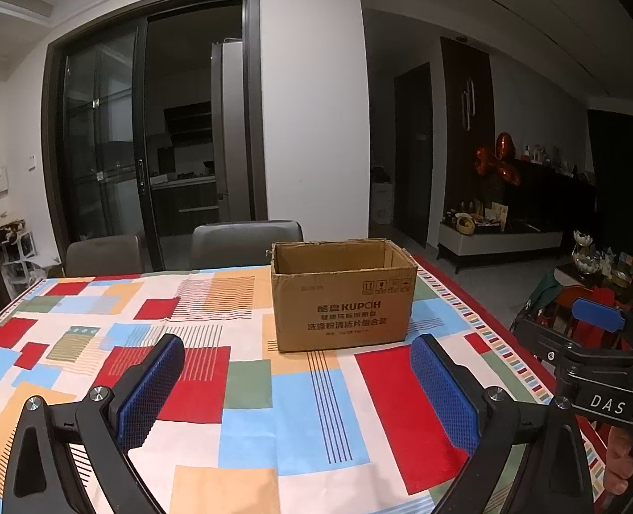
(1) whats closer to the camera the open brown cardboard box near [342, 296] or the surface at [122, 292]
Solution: The open brown cardboard box near [342, 296].
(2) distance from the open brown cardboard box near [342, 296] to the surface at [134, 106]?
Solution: 165.4 cm.
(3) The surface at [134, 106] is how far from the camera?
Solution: 118.1 cm.
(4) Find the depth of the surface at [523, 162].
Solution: 226.5 cm.
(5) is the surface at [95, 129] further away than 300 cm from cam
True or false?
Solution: False.
